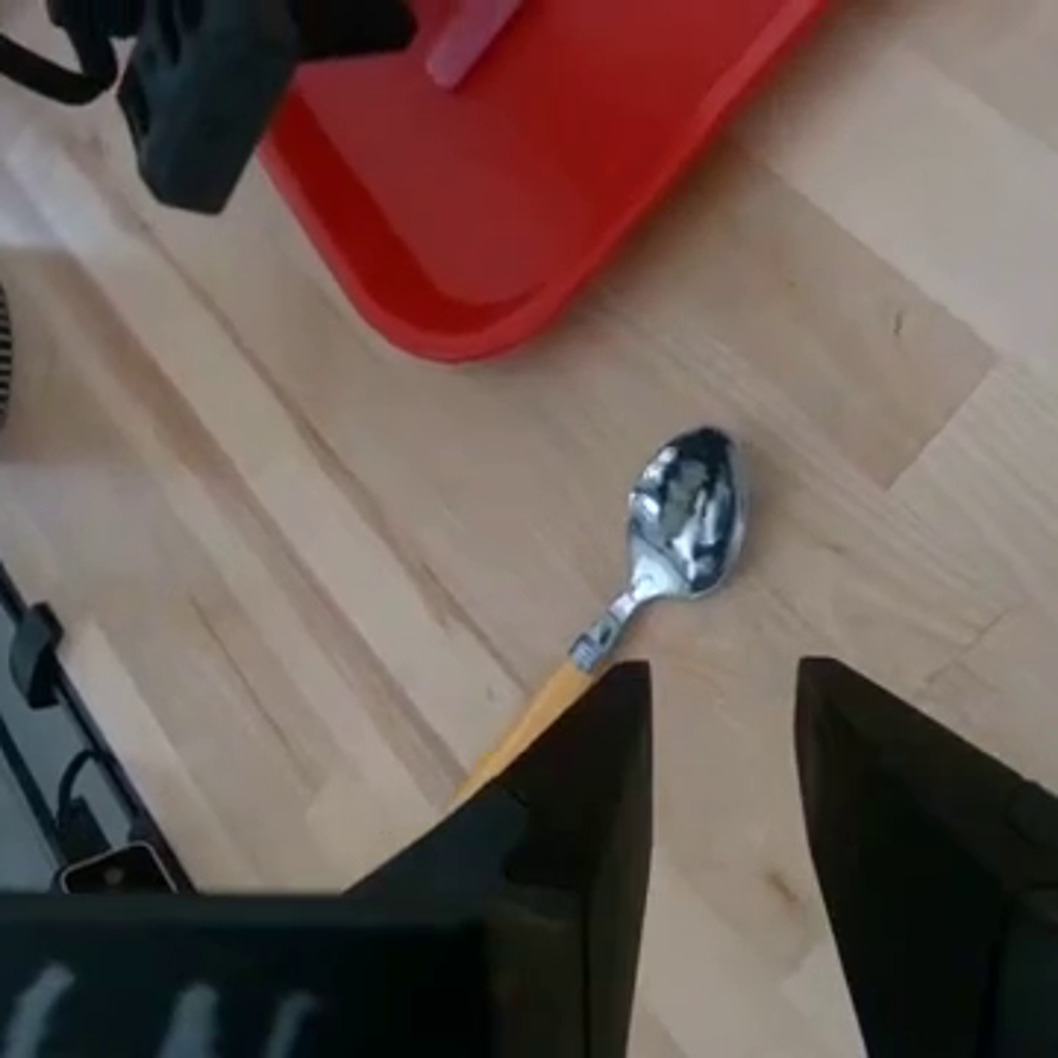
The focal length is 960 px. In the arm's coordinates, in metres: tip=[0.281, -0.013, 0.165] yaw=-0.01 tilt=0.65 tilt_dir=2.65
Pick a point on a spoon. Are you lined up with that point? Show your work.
Spoon: pixel (668, 551)
Going straight down, the gripper lands at: (1031, 567)
Offset right in the picture: about -0.102 m
Offset up in the picture: about 0.000 m
Picture right, in the arm's axes = (cos(yaw), sin(yaw)) = (cos(-0.01), sin(-0.01)) = (1.000, -0.010)
Picture up, in the arm's axes = (-sin(yaw), cos(yaw)) = (0.010, 1.000)
Move = offset right * picture right + offset up * picture up = -0.102 * (1.000, -0.010) + 0.000 * (0.010, 1.000) = (-0.102, 0.001) m
Goal = tip + move = (0.281, -0.013) + (-0.102, 0.001) = (0.179, -0.012) m
Length of the move = sqrt((-0.102)^2 + 0.001^2) = 0.102 m
Lined up (within 0.02 m)? 0.102 >= 0.02, so no
